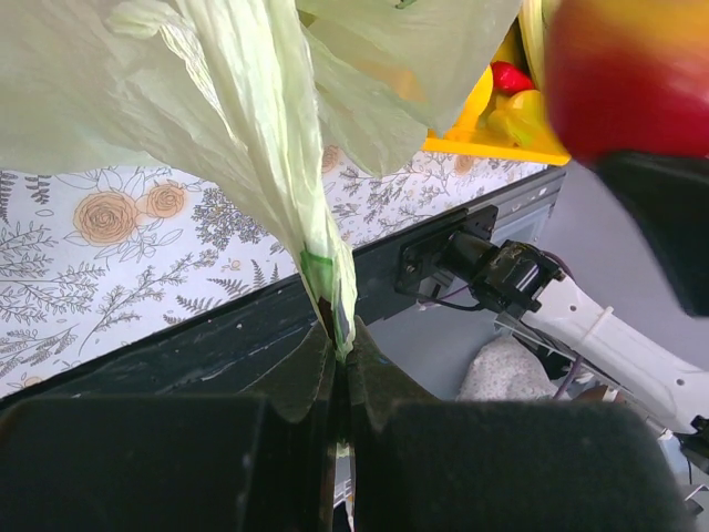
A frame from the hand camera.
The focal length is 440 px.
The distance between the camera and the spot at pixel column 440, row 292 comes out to 65.9cm.
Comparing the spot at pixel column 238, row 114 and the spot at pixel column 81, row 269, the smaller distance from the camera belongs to the spot at pixel column 238, row 114.
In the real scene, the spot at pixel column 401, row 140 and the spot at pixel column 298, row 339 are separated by 30.0cm, point to point.
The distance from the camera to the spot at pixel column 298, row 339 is 49.7cm.
